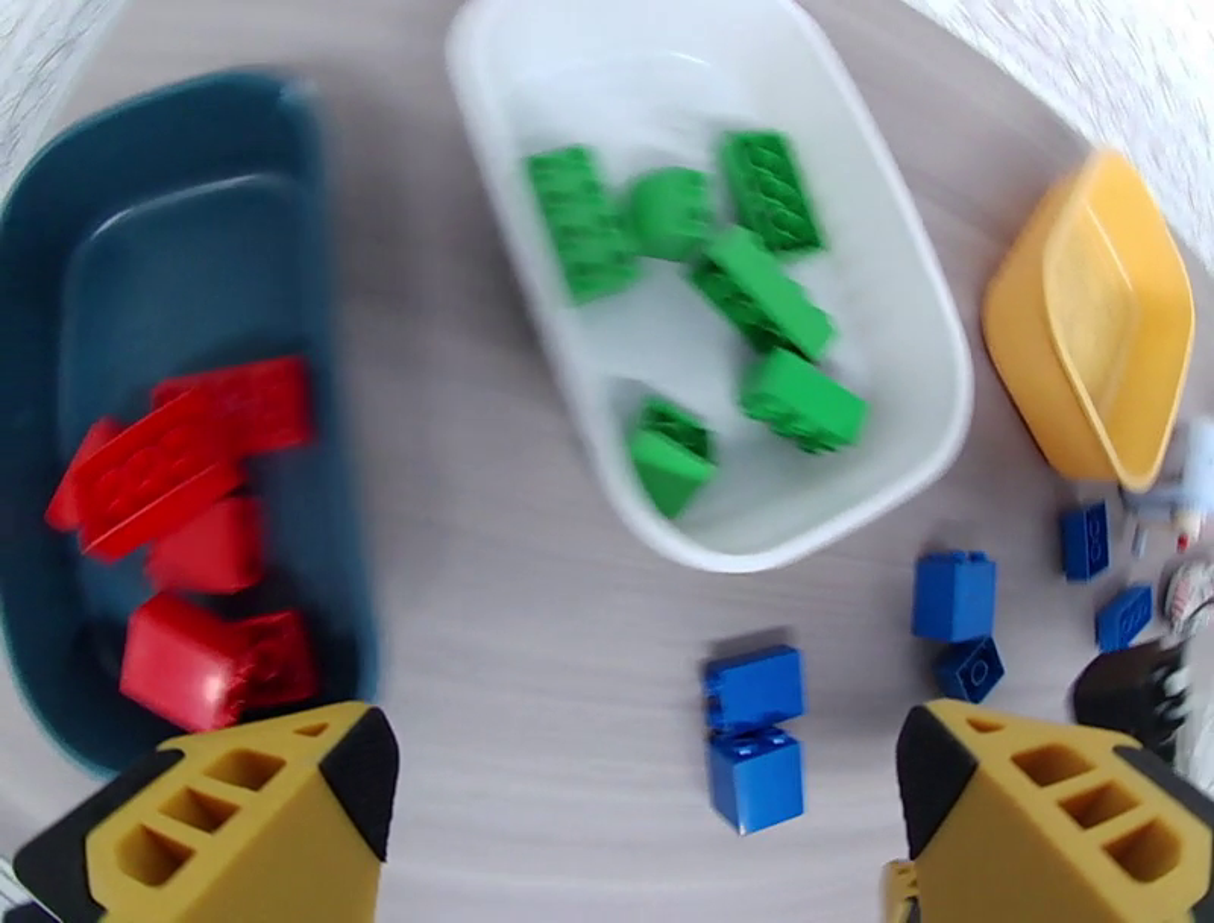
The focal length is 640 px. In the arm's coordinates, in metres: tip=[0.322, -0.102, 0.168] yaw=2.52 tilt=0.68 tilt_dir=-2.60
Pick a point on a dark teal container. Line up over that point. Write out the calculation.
Dark teal container: at (169, 199)
Where the gripper would land: (503, 623)
Gap right in the image ≈ -0.168 m
Gap up in the image ≈ 0.173 m
Image right, in the arm's axes = (cos(yaw), sin(yaw)) = (cos(2.52), sin(2.52)) = (-0.813, 0.582)
Image up, in the arm's axes = (-sin(yaw), cos(yaw)) = (-0.582, -0.813)
Move = gap right · image right + gap up · image up = -0.168 · (-0.813, 0.582) + 0.173 · (-0.582, -0.813) = (0.036, -0.238) m
New position = tip + move = (0.322, -0.102) + (0.036, -0.238) = (0.358, -0.340) m
Length of the move = √(0.036² + (-0.238)²) = 0.241 m
Lined up to begin with (within 0.02 m)? 0.241 ≥ 0.02, so no
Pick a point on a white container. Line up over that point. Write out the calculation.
White container: at (896, 454)
Where the gripper would land: (503, 623)
Gap right in the image ≈ 0.152 m
Gap up in the image ≈ 0.068 m
Image right, in the arm's axes = (cos(yaw), sin(yaw)) = (cos(2.52), sin(2.52)) = (-0.813, 0.582)
Image up, in the arm's axes = (-sin(yaw), cos(yaw)) = (-0.582, -0.813)
Move = gap right · image right + gap up · image up = 0.152 · (-0.813, 0.582) + 0.068 · (-0.582, -0.813) = (-0.163, 0.033) m
New position = tip + move = (0.322, -0.102) + (-0.163, 0.033) = (0.159, -0.069) m
Length of the move = √((-0.163)² + 0.033²) = 0.166 m
Lined up to begin with (within 0.02 m)? 0.166 ≥ 0.02, so no
